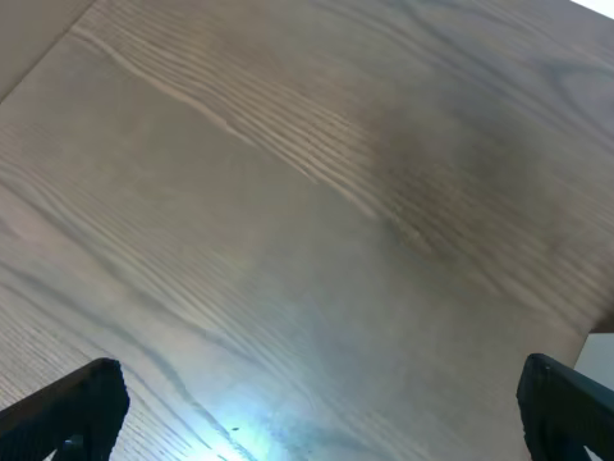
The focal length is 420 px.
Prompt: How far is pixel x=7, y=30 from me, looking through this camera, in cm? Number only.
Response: 51.7

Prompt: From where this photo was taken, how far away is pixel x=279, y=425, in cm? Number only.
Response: 38.1

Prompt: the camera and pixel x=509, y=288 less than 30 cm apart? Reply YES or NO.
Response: NO

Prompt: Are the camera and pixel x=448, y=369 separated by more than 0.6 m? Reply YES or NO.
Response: NO

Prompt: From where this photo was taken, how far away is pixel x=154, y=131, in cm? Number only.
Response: 46.6

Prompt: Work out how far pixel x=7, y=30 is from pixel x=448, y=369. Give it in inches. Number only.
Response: 25.4

